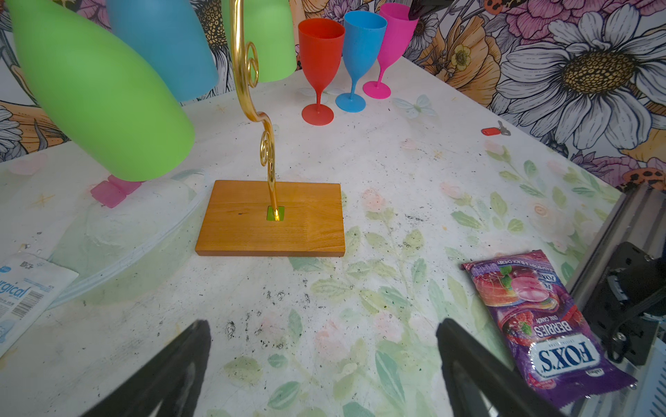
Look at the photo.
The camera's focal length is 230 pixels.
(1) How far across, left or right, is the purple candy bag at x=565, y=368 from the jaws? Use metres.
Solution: 0.28 metres to the right
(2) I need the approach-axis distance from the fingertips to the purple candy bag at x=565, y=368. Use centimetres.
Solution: around 10 centimetres
